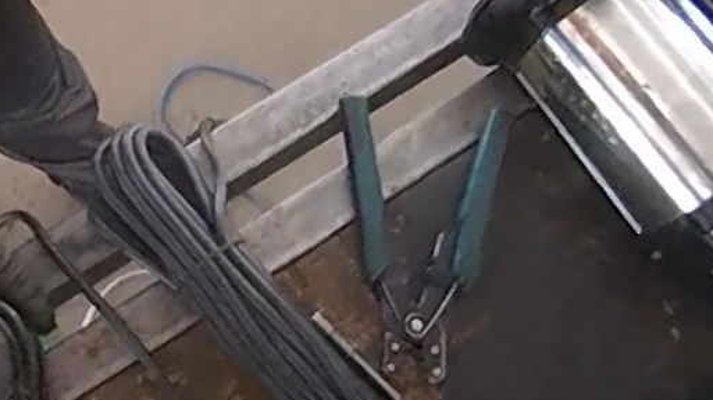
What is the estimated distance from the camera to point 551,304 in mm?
540

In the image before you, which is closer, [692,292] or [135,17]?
[692,292]

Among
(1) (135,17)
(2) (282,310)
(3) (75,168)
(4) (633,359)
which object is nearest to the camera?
(2) (282,310)

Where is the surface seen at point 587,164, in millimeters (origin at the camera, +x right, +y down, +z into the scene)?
(148, -23, 562)

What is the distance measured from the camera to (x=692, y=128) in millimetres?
507

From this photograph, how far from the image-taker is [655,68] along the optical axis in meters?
0.513

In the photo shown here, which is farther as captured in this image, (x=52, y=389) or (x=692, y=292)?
(x=692, y=292)

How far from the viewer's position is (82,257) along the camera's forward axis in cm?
50.1

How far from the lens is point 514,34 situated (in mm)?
572

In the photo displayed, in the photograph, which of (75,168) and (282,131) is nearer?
(282,131)

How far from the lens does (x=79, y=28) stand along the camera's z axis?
1403 millimetres

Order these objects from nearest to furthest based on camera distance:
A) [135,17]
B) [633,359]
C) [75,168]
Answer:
[633,359] → [75,168] → [135,17]

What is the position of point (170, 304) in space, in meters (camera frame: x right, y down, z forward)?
(-0.120, 0.067, 0.505)

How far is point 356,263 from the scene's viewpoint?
52.6 cm

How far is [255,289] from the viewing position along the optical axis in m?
0.463

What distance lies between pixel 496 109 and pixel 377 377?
0.636 feet

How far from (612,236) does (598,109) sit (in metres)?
0.090

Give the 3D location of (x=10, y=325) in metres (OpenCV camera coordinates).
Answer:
(-0.205, 0.075, 0.454)

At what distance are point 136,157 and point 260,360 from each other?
14.2 cm

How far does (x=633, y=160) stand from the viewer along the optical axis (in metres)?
0.517

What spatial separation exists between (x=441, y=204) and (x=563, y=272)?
8.9 centimetres

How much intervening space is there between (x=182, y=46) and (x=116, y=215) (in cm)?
105.6

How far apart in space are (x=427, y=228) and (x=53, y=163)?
690mm
